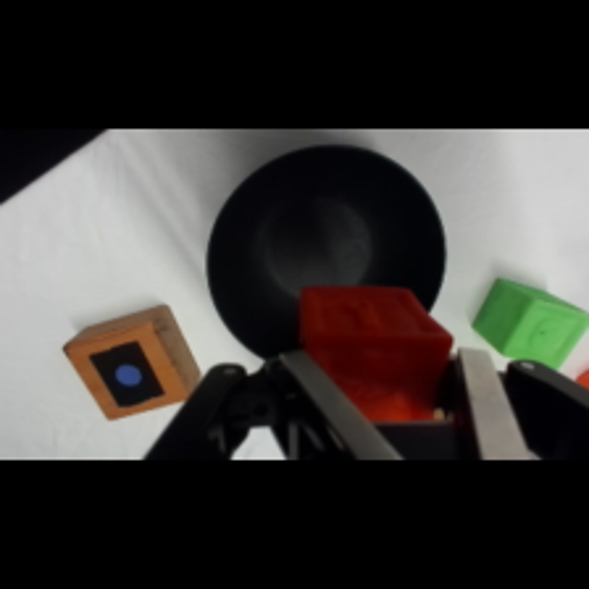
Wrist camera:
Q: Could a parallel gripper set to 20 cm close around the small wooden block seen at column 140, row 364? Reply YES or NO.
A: YES
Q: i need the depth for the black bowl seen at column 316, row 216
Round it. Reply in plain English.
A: 27 cm from the camera.
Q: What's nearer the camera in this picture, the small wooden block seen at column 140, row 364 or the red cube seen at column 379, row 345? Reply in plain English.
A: The red cube is closer to the camera.
